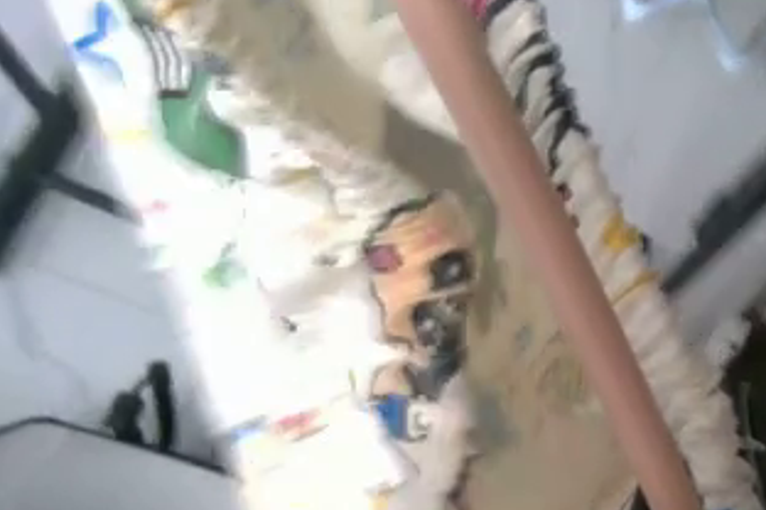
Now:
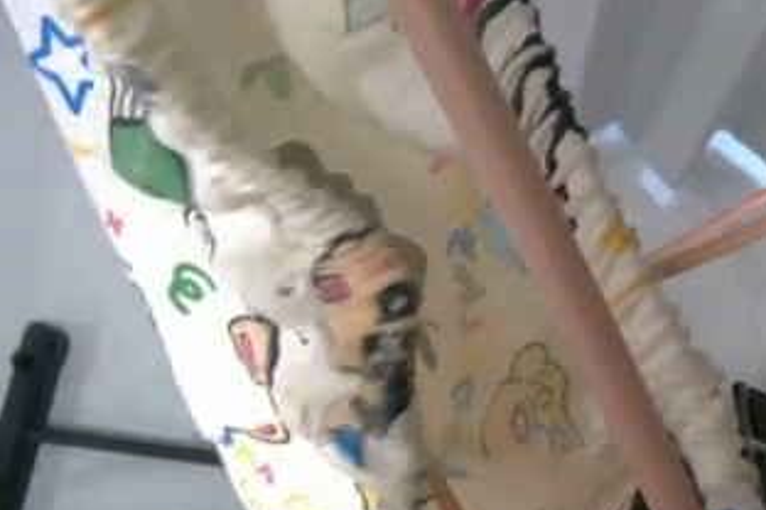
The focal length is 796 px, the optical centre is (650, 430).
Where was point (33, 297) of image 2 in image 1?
out of view
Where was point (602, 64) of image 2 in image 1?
out of view
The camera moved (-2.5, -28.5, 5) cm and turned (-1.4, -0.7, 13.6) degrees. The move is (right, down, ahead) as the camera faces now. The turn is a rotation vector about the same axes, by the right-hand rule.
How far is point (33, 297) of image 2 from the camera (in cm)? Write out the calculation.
Same point in image 1: out of view, so can't triangulate
Depth ≈ 95.3 cm
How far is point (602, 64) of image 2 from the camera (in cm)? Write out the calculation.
Same point in image 1: out of view, so can't triangulate
Depth ≈ 94.8 cm
